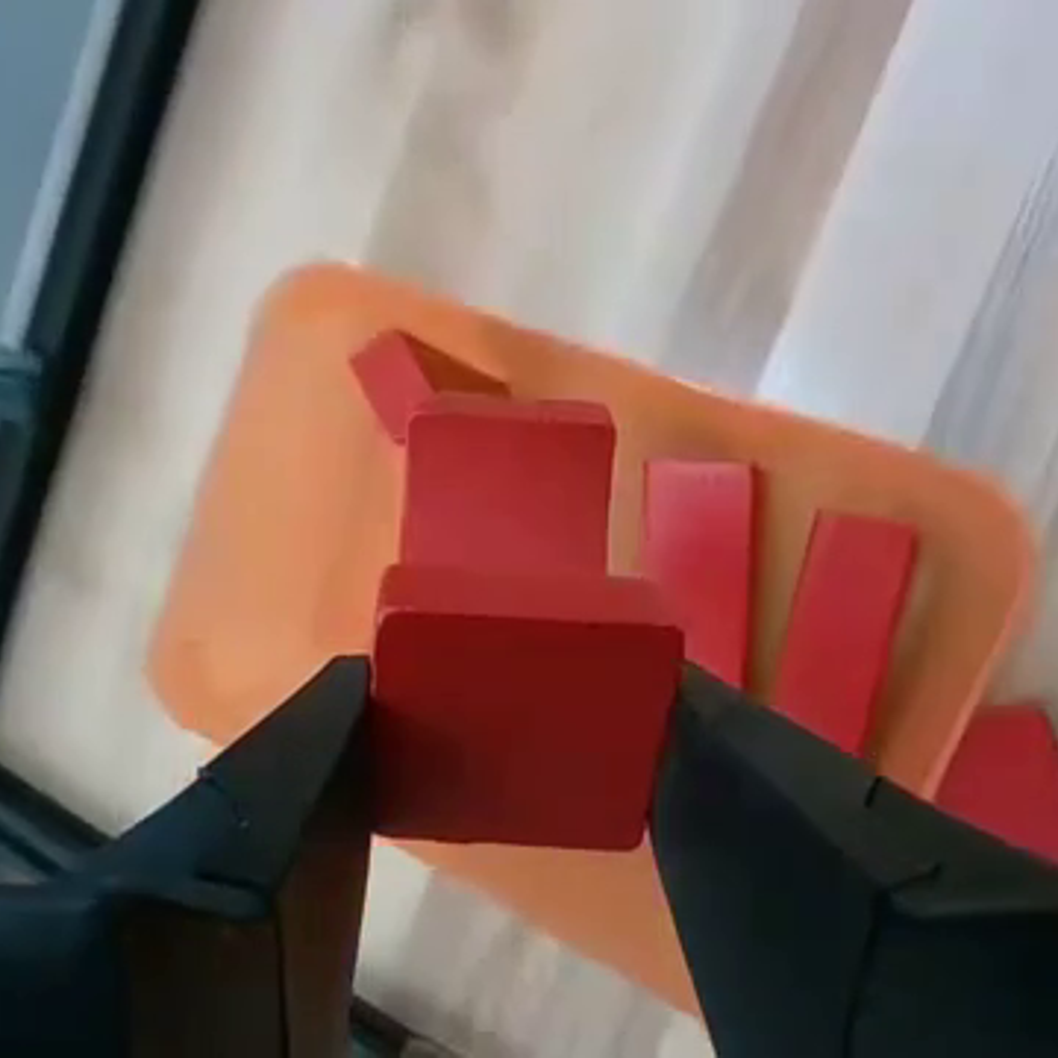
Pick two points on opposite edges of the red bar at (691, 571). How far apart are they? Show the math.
True span: about 2.7 cm
Endpoints: (645, 569), (750, 575)
Span in pixels = sqrt((750 - 645)^2 + (575 - 569)^2) = 105 px
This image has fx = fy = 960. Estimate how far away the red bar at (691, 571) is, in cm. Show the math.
Distance from the camera = focal length * true span / span in pixels = 960 * 2.7 / 105 = 24.7 cm
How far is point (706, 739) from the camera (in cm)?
8.3
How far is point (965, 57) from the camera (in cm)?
24.2
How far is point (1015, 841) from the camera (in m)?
0.22
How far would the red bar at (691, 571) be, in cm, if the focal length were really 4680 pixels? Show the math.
Distance from the camera = focal length * true span / span in pixels = 4680 * 2.7 / 105 = 120.3 cm
